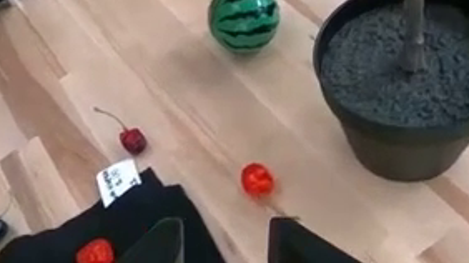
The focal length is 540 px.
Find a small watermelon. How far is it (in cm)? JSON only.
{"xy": [243, 10], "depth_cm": 45.3}
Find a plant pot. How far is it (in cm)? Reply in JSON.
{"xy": [409, 153], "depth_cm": 33.8}
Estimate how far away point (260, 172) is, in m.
0.405
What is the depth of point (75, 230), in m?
0.431
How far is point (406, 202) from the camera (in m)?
0.382
